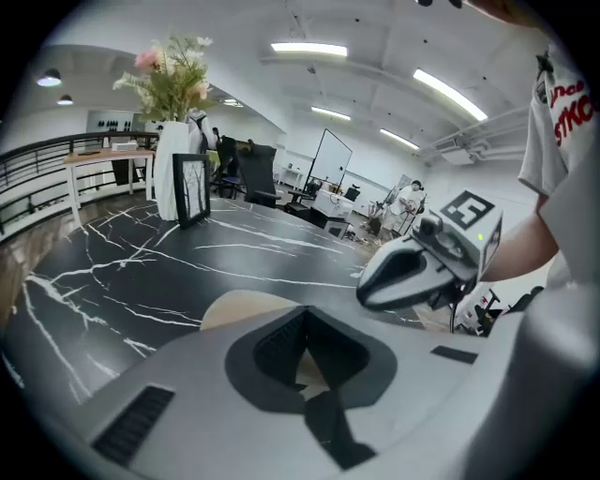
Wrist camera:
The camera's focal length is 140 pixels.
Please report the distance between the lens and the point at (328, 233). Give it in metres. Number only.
0.511
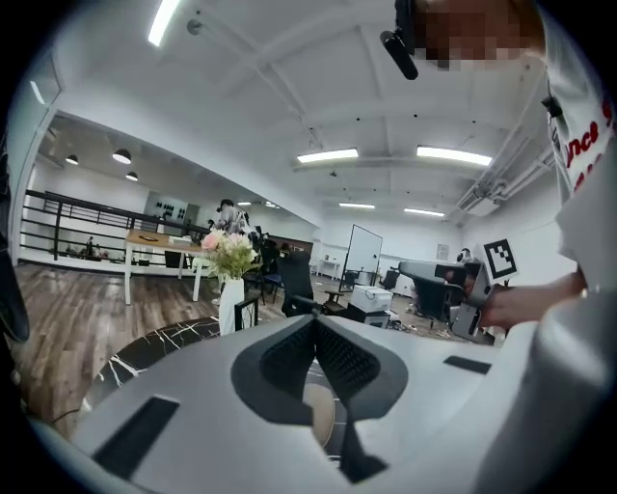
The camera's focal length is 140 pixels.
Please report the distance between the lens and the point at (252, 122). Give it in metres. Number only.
2.598
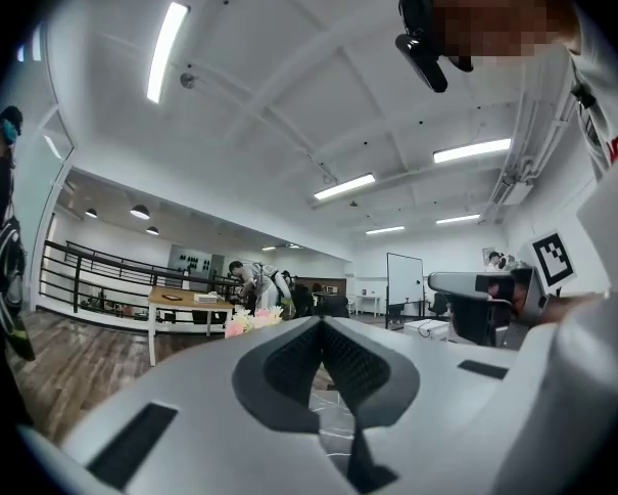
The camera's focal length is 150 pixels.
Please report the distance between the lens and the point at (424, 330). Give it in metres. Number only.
1.136
